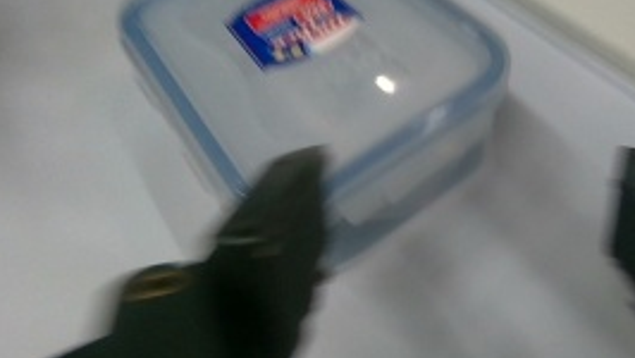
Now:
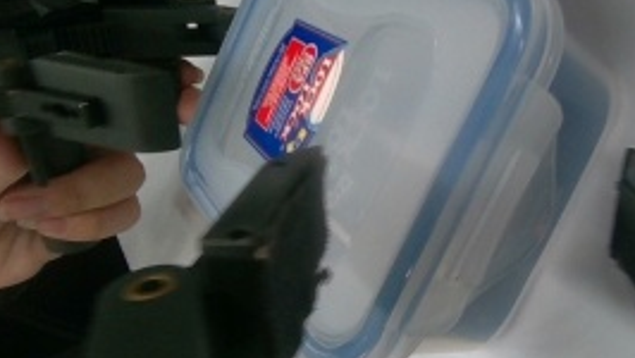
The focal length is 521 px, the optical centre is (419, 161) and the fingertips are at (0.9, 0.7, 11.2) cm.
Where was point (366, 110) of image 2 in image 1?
[364, 64]
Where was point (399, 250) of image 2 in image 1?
[356, 157]
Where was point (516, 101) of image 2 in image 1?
[475, 112]
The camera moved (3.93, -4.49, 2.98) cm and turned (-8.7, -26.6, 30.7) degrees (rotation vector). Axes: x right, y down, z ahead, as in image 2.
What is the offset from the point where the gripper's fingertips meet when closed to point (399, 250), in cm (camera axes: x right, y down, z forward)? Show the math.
Match in image 1: (356, 157)
Lens distortion: small
With the camera's turn undone = (356, 157) rotated by (8.7, 26.6, -30.7) degrees = (579, 45)
Disparity in y = 45 − 250 = -205 px
Pixels from centre = 45 − 161 = -116 px
Depth = (focal length × move down − pixels from centre × move ahead) / disparity = (521 × (-4.49) − (-116) × 2.98) / (-205) = (-2339.29 − (-345.68)) / (-205) = -1993.61 / (-205) = 9.7 cm
Right of the camera = (x − centre x) × depth / focal length = (399 − 419) × 9.7 / 521 = -0.4 cm
Down from the camera = (y − centre y) × depth / focal length = (250 − 161) × 9.7 / 521 = 1.7 cm
From the fingertips = (right, down, depth) − fingertips = (-0.4, 1.7, 9.7) − (0.9, 0.7, 11.2) = (-1.3, 1.0, -1.5) cm
Would the fingertips close on that exact spot? yes
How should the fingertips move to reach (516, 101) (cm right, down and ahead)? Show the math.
Match in image 1: (475, 112)
Lens distortion: small
With the camera's turn undone = (475, 112) rotated by (8.7, 26.6, -30.7) degrees = (680, -81)
Disparity in y = -81 − 101 = -182 px
Pixels from centre = -81 − 161 = -242 px
Depth = (focal length × move down − pixels from centre × move ahead) / disparity = (521 × (-4.49) − (-242) × 2.98) / (-182) = (-2339.29 − (-721.16)) / (-182) = -1618.13 / (-182) = 8.9 cm
Right of the camera = (x − centre x) × depth / focal length = (516 − 419) × 8.9 / 521 = 1.7 cm
Down from the camera = (y − centre y) × depth / focal length = (101 − 161) × 8.9 / 521 = -1.0 cm
From the fingertips = (right, down, depth) − fingertips = (1.7, -1.0, 8.9) − (0.9, 0.7, 11.2) = (0.8, -1.7, -2.3) cm
Would the fingertips close on that exact spot? no
